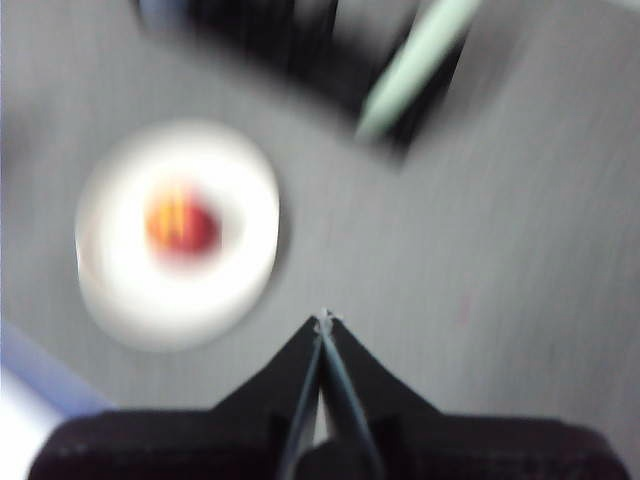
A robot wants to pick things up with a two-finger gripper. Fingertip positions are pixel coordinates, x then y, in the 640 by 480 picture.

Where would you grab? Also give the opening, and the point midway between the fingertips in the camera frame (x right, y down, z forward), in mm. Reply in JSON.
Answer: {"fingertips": [[145, 256], [225, 214]], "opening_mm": 86, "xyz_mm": [-139, -4, 442]}

